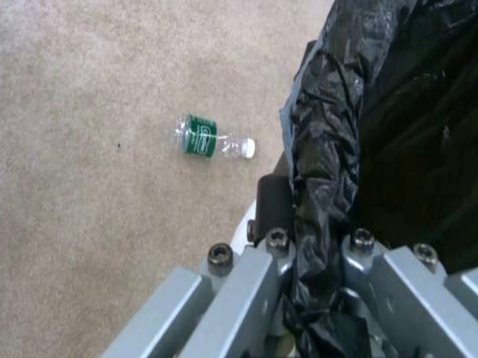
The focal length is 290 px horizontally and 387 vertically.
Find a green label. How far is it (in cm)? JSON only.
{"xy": [203, 129], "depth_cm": 55.1}
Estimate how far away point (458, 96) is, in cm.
18.1
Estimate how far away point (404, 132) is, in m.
0.193
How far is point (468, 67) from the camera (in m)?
0.174
